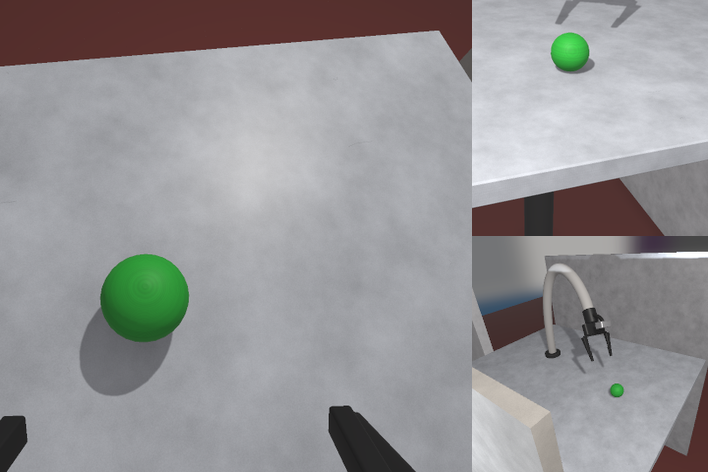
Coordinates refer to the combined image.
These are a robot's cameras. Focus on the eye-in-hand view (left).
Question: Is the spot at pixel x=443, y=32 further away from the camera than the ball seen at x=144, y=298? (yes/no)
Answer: Yes

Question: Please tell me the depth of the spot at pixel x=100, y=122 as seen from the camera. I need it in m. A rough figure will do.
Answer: Approx. 0.33 meters

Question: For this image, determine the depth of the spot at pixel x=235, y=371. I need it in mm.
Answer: Approx. 276 millimeters

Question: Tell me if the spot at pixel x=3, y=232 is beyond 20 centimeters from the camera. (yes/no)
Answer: Yes

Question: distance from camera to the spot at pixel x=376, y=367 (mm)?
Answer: Approx. 299 millimeters

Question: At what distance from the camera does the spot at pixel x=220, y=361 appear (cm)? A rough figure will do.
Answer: Approx. 28 centimeters

